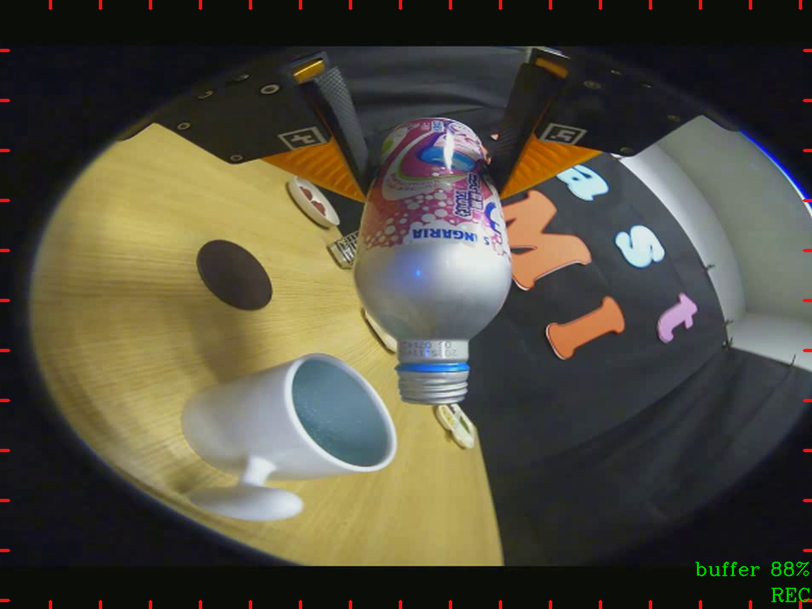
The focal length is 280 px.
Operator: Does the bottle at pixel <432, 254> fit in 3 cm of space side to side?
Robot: no
